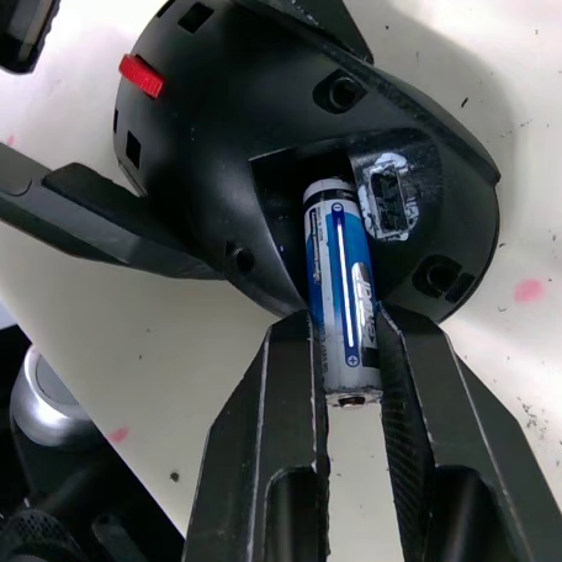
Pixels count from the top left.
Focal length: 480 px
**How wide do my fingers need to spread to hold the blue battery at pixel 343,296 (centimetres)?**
1.3 cm

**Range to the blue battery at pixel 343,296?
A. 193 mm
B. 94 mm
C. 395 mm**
B

